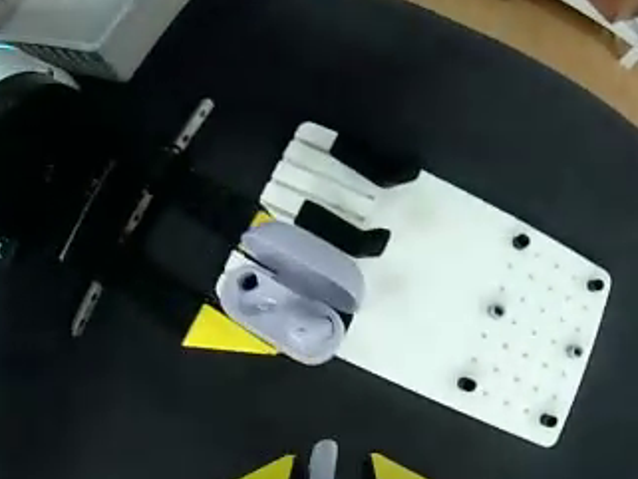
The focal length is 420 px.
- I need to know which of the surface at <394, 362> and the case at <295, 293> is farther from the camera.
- The surface at <394, 362>.
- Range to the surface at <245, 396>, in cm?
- 29.2 cm.
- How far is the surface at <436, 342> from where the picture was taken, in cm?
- 29.3 cm.
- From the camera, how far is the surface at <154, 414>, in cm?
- 28.8 cm.
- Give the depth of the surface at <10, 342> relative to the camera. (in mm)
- 303 mm.
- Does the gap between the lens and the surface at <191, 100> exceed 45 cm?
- No.
